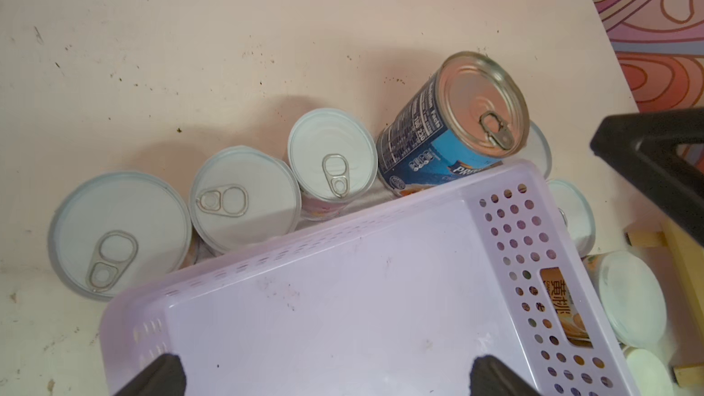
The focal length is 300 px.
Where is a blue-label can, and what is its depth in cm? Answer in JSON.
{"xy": [445, 136], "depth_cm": 22.5}
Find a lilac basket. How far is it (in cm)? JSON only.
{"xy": [515, 263], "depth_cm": 30.4}
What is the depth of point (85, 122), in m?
0.248
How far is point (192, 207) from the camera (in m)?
0.199
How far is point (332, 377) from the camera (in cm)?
25.3
